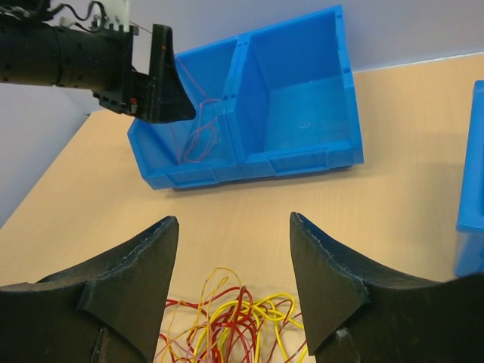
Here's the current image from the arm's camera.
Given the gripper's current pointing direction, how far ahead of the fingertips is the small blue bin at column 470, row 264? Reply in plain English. The forward distance from the fingertips along the gripper's axis to the small blue bin at column 470, row 264 is 23 millimeters.
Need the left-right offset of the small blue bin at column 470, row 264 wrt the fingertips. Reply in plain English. To line the gripper up with the small blue bin at column 470, row 264, it needs to move 192 millimeters right.
